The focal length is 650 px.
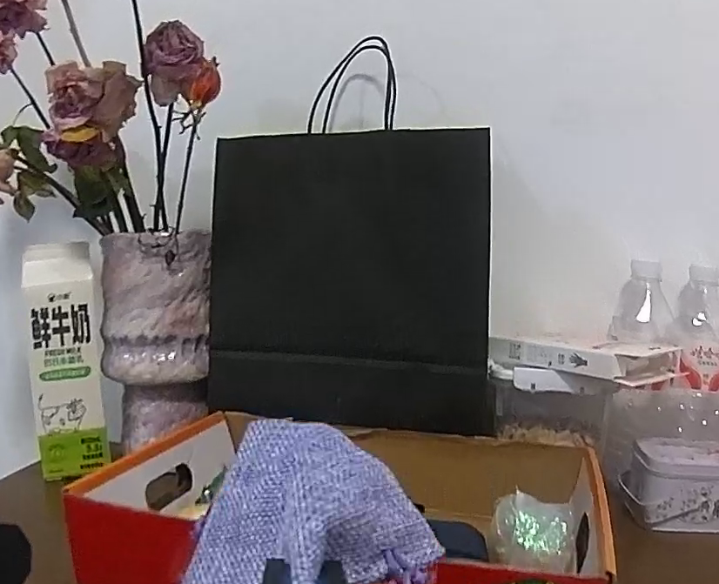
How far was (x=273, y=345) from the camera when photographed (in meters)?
0.575

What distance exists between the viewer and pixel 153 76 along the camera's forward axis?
1.683ft

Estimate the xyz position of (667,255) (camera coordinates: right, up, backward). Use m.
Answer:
(0.310, 0.049, -0.604)

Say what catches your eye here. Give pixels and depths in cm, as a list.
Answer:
- lilac woven drawstring pouch (313, 491): 16.3 cm

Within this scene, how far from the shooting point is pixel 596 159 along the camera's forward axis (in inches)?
24.24

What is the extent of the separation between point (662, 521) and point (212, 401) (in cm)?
42.0

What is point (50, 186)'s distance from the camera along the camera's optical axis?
0.583m

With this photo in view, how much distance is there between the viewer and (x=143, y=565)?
344 millimetres

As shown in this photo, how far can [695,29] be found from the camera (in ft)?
1.911

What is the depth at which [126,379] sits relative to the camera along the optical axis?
587 millimetres

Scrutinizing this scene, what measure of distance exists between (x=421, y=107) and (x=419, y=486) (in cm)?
37.6

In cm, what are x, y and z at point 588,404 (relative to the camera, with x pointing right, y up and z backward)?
(19.7, -8.9, -52.3)

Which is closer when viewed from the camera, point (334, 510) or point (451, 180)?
point (334, 510)

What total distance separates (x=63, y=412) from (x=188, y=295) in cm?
16.9

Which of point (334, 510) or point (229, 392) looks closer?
point (334, 510)

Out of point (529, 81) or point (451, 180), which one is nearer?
point (451, 180)

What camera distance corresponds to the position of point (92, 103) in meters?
0.497

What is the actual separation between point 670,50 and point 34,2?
59.9cm
